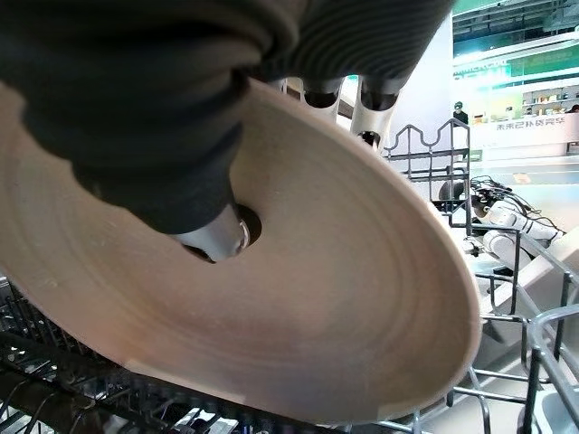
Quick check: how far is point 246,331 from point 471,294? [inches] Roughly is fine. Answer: Somewhere around 5 inches.
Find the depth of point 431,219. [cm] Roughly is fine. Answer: I'd estimate 8 centimetres.
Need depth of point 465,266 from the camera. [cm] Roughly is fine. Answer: It's 9 centimetres away.
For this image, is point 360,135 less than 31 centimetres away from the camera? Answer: Yes.
